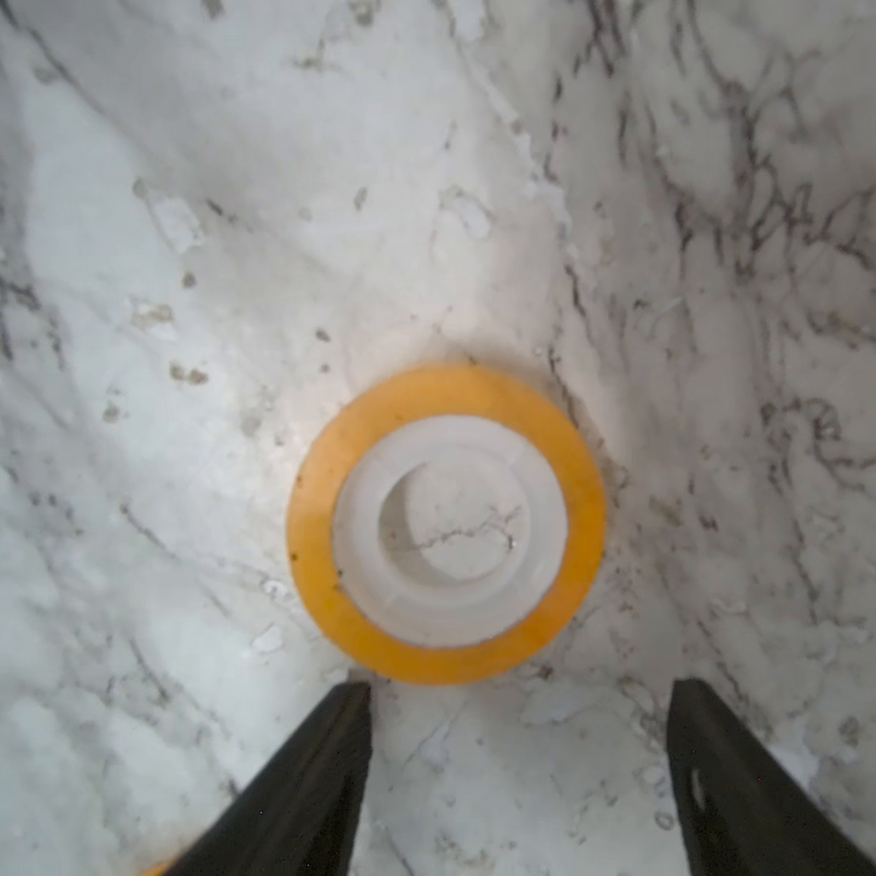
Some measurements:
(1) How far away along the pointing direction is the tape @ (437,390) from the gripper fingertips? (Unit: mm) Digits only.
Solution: 17
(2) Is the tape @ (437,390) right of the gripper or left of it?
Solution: left
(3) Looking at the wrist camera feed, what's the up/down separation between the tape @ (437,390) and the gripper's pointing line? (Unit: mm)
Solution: 56 up
